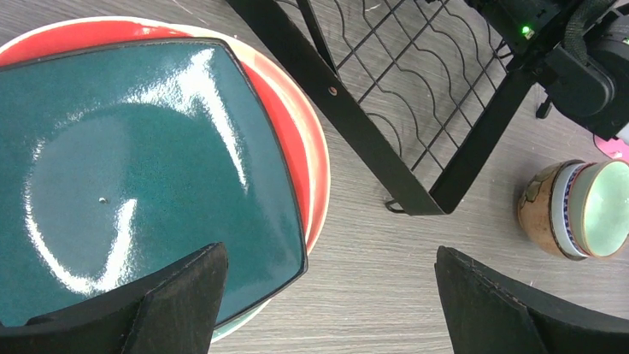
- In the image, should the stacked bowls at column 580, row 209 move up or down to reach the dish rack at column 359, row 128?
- Up
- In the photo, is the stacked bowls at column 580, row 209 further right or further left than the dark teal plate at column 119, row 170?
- Right
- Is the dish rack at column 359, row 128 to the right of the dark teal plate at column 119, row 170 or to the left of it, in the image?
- Right
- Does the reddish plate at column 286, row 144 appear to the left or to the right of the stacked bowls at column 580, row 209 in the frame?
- Left
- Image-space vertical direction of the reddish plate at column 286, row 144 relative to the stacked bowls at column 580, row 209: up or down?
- Up
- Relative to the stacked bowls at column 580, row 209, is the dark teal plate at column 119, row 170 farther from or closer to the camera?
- Closer
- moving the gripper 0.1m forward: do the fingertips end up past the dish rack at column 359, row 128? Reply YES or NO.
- NO
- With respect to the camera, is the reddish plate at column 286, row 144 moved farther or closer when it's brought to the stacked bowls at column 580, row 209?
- Farther
